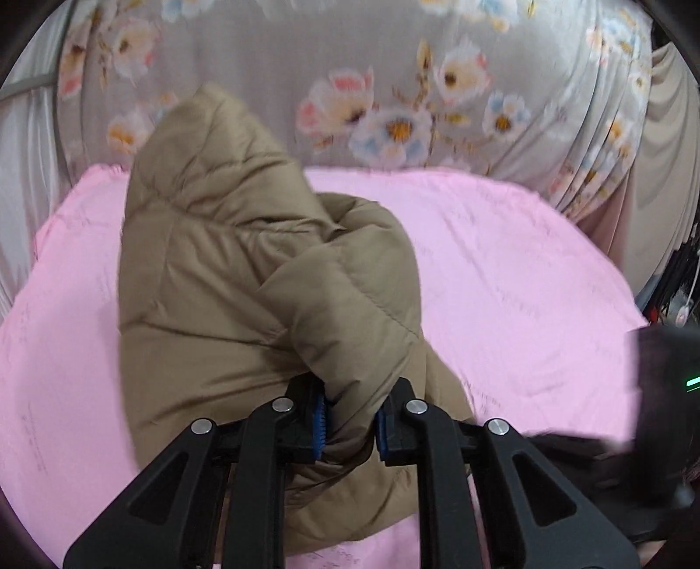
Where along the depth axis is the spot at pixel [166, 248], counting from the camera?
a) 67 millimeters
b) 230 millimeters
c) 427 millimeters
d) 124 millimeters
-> d
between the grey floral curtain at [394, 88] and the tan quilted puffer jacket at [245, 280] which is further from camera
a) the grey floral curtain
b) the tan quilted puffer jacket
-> a
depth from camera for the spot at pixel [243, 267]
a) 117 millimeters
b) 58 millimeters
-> a
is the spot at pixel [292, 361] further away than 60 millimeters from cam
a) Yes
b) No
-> a
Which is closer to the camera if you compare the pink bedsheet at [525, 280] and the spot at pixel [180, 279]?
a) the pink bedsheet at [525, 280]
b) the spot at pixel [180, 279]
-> b
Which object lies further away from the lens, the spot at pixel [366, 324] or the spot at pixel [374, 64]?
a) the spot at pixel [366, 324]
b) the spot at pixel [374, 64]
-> b
